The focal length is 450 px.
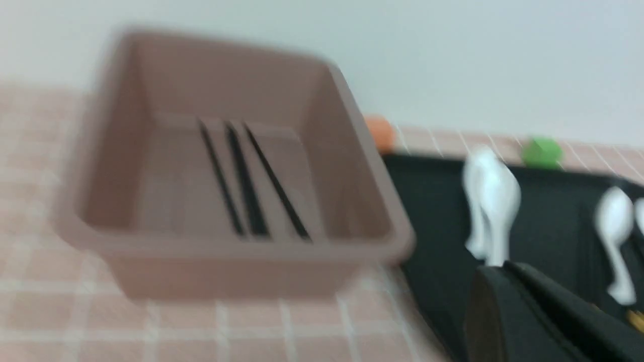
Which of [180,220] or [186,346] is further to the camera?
[180,220]

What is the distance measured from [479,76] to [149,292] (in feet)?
1.504

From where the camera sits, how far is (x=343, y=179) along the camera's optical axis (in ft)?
1.374

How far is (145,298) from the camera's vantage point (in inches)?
12.87

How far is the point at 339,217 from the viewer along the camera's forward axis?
1.371 ft

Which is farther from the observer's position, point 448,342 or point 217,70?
point 217,70

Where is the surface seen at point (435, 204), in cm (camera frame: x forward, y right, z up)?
(49.4, 12.2, -1.9)

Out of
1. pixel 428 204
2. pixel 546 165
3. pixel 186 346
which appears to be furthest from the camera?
pixel 546 165

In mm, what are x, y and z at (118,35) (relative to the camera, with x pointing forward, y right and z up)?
(420, -189, 139)

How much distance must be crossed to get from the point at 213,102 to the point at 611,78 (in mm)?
520

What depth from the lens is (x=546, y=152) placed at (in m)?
0.591

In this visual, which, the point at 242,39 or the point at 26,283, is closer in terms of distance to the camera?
the point at 26,283

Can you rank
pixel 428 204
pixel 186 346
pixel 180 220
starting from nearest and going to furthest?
pixel 186 346 < pixel 180 220 < pixel 428 204

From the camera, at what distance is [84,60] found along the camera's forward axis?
0.485m

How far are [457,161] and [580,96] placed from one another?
22.1 cm

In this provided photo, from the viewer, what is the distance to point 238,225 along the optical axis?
0.415m

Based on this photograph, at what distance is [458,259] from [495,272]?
0.345m

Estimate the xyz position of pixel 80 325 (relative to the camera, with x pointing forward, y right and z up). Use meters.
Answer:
(0.307, -0.163, -0.093)

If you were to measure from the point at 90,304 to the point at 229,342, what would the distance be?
101mm

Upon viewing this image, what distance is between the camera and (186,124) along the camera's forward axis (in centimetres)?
50.4

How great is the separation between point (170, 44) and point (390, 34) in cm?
23.8

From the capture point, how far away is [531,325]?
0.091m

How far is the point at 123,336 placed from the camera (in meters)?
0.309
